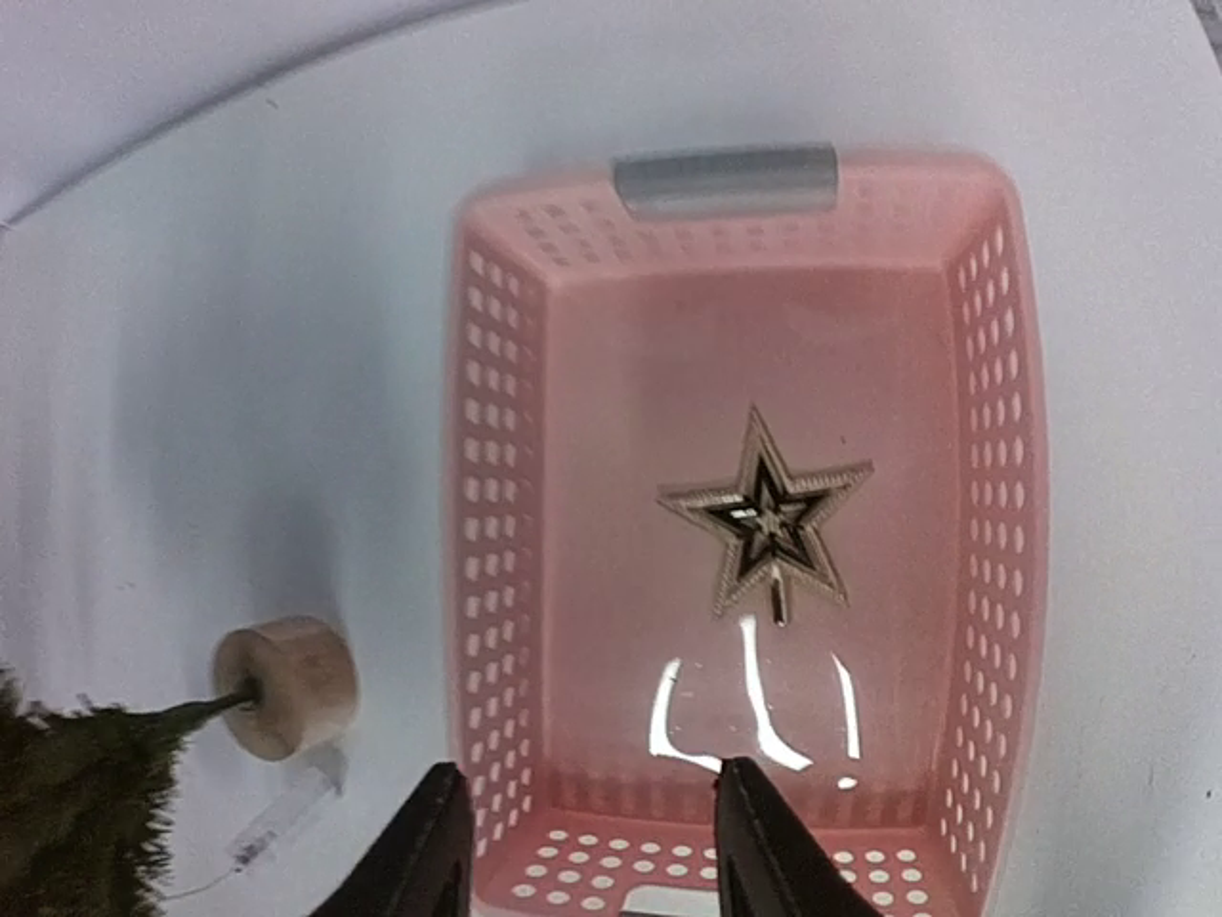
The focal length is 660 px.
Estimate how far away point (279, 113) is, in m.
0.376
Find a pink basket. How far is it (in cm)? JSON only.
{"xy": [829, 306], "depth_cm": 27.5}
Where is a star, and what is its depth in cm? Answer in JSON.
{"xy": [770, 514], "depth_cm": 27.8}
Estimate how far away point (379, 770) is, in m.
0.333
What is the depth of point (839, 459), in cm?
27.2
